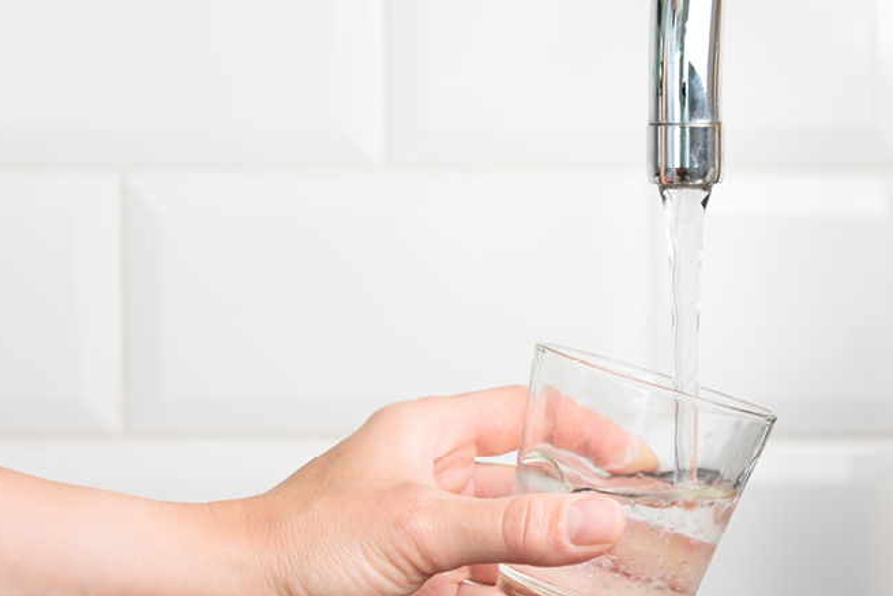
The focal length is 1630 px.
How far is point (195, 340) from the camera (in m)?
0.699
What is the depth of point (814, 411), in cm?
69.7
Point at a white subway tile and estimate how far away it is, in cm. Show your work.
Position in the image: (370, 288)
Edges: (132, 318), (648, 254)
Apparent span = sqrt((648 - 132)^2 + (318 - 254)^2) = 520 px
Actual span ≈ 22.1 cm
Depth = focal length * actual span / apparent span = 1630 * 22.1 / 520 = 69.3 cm
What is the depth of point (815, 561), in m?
0.704
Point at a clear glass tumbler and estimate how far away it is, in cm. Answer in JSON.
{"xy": [642, 476], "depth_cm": 50.2}
